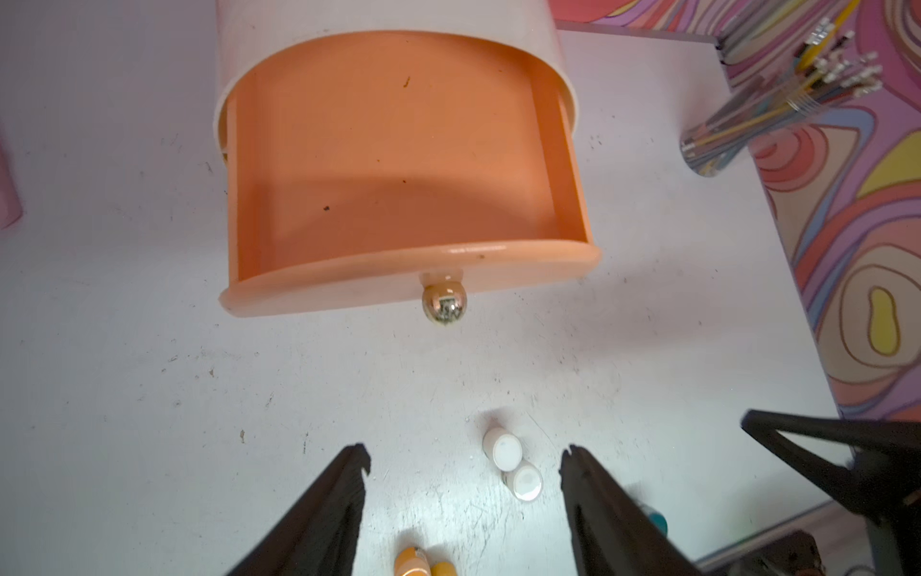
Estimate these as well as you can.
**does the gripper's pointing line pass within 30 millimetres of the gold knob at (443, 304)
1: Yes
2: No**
1: Yes

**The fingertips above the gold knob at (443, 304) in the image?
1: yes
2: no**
2: no

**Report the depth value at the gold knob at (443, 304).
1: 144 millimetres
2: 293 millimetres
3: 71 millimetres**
1: 144 millimetres

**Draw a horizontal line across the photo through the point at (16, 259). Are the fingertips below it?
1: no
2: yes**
2: yes

